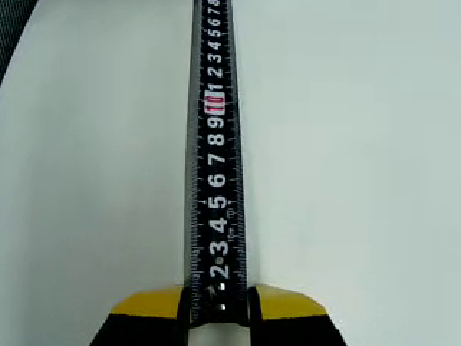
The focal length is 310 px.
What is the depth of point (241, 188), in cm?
13.3
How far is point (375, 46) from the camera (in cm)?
17.5
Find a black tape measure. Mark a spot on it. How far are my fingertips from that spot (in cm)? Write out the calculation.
Where the fingertips would meet: at (218, 283), depth ≈ 12.5 cm
Black tape measure: at (216, 168), depth ≈ 13.6 cm
Forward = object depth - fingertip depth = 13.6 - 12.5 = 1.1 cm
Right of the fingertips ≈ -0.1 cm
Down from the fingertips ≈ -5.1 cm
Distance = √(forward² + right² + down²) = √(1.1² + (-0.1)² + (-5.1)²) = 5.2 cm
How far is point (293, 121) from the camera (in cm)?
15.7
